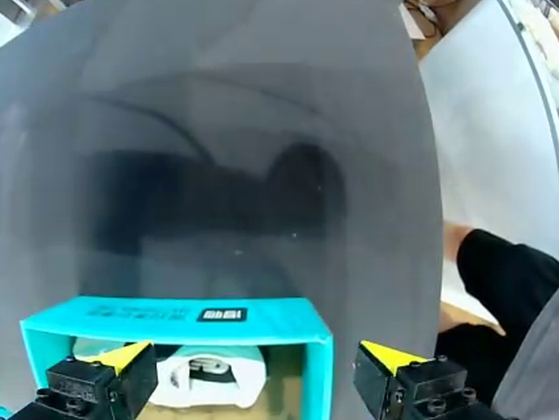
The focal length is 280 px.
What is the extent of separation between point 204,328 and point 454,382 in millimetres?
244

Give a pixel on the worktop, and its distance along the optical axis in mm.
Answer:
(233,77), 388 mm

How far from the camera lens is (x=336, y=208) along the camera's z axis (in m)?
0.387

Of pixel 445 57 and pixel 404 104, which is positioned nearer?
pixel 404 104

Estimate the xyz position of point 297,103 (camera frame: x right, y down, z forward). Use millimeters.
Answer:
(29, -159, 393)

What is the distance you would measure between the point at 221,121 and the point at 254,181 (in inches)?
3.95

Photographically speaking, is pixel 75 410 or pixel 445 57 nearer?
pixel 75 410

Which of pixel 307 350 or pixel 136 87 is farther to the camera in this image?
pixel 136 87

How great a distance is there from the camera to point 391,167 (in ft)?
1.306

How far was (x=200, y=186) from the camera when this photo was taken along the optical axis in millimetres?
375

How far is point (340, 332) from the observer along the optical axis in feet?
1.238

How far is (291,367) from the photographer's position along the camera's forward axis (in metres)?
0.363

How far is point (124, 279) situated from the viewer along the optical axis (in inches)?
14.06

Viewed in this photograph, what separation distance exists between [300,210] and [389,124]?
7.92 inches

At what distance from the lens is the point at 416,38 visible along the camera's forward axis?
3.958ft

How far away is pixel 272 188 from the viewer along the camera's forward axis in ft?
1.254

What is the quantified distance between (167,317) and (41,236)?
301mm

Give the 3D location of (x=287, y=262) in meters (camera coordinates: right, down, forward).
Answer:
(0.011, 0.072, 0.377)
